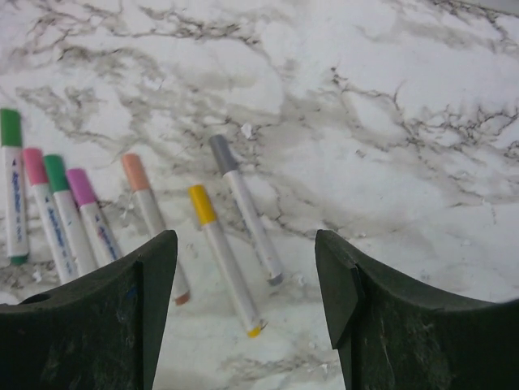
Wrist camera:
Q: What's the remaining forward stroke to the white pen at (62, 255)?
A: 42 mm
Q: What side-to-side motion aligns the claw with the white pen at (62, 255)?
A: left by 146 mm
